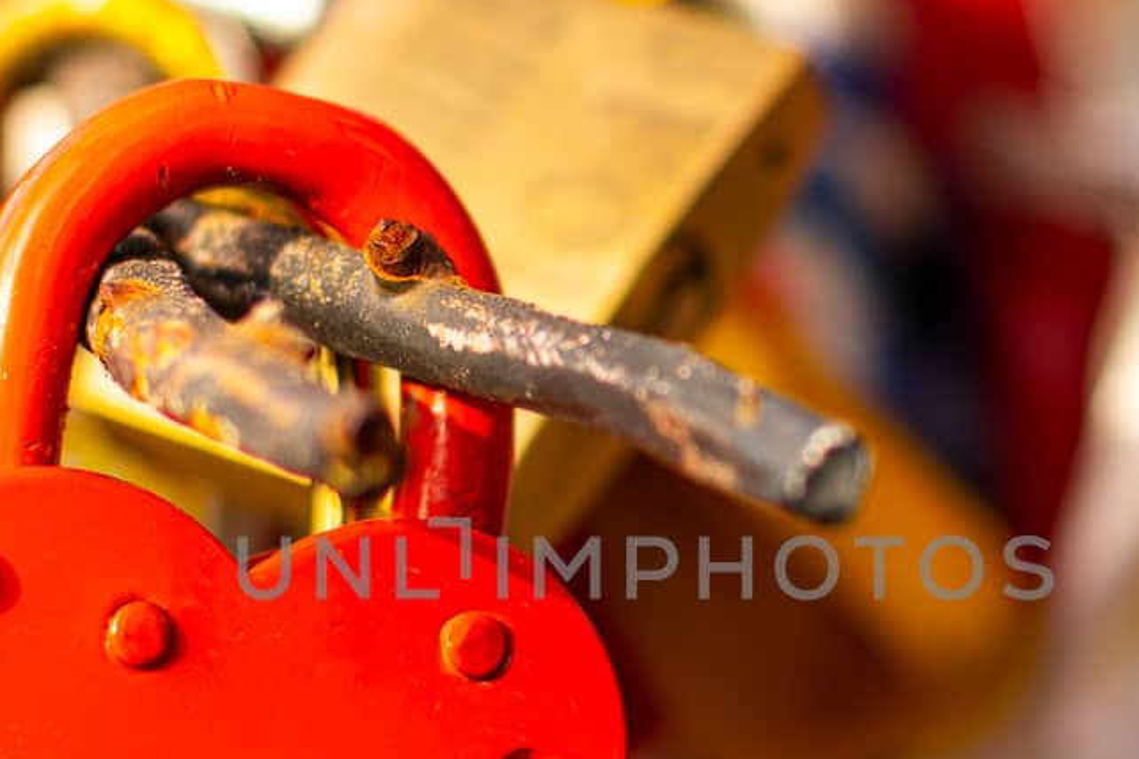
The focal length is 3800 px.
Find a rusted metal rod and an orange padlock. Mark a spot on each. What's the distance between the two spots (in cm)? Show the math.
Rusted metal rod: at (520, 357), depth ~ 25.9 cm
Orange padlock: at (192, 747), depth ~ 27.1 cm
Offset across the image ~ 3.6 cm
Depth offset = 27.1 - 25.9 = 1.2 cm
Straight-line distance = sqrt(offset across the image**2 + depth offset**2) = sqrt(3.6**2 + 1.2**2) = 3.8 cm
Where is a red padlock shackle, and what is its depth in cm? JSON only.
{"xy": [141, 187], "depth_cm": 28.5}
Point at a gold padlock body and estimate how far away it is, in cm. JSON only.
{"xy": [577, 153], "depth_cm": 35.6}
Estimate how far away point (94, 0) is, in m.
0.37
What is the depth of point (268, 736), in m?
0.27
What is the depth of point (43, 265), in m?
0.28
